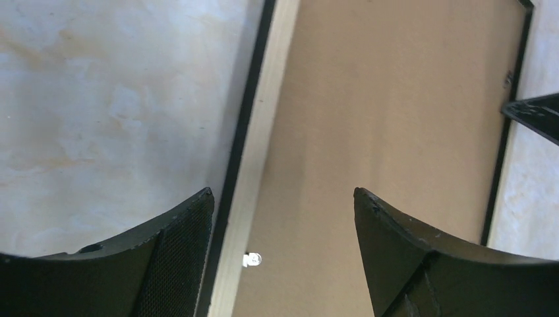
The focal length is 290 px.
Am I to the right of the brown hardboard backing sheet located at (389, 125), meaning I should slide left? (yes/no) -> no
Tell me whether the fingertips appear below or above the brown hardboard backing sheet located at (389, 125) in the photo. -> below
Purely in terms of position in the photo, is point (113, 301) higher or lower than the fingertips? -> lower
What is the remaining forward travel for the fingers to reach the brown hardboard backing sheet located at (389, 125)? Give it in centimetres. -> 10.1 cm
